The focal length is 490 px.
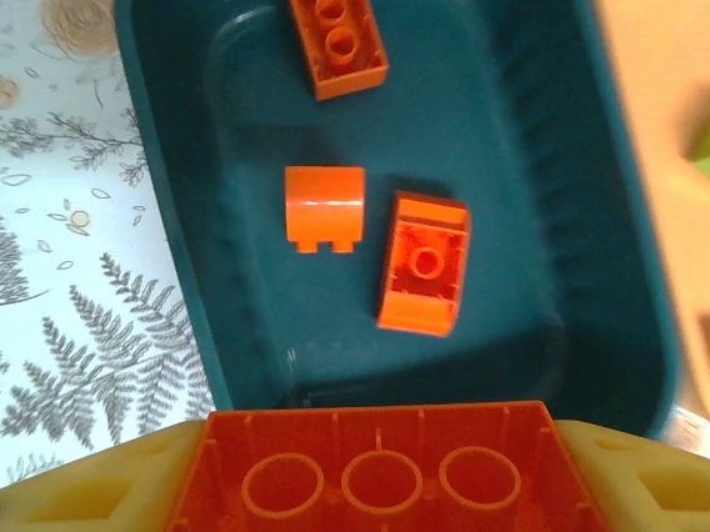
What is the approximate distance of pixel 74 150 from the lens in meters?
0.222

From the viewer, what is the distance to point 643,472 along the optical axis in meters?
0.068

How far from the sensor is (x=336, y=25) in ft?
0.683

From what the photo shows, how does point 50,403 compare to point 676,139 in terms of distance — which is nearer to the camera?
point 50,403

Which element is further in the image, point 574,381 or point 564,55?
point 574,381

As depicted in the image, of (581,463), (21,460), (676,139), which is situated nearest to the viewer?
(581,463)

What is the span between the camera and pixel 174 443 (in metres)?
0.083

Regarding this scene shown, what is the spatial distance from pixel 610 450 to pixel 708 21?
0.875 ft

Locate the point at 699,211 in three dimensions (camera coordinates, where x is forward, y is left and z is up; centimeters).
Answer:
(24.0, -17.6, 2.8)

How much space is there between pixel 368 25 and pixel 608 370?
18.1cm

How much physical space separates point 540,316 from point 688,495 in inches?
6.63

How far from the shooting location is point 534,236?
0.759 ft

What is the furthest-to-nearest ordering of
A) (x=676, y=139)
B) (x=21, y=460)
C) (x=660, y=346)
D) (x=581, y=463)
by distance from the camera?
1. (x=676, y=139)
2. (x=21, y=460)
3. (x=660, y=346)
4. (x=581, y=463)

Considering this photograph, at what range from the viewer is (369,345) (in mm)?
226

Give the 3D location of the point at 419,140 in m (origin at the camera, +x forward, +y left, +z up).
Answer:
(0.229, -0.030, 0.059)

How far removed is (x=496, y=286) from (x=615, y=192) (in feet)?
0.230

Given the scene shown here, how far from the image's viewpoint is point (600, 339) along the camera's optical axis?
210 millimetres

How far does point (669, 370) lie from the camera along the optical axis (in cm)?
17.1

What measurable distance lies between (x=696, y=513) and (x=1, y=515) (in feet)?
0.288

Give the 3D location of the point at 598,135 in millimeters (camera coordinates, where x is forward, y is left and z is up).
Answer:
(181, -93, 50)

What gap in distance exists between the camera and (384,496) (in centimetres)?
8.4

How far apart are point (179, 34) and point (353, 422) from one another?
6.94 inches
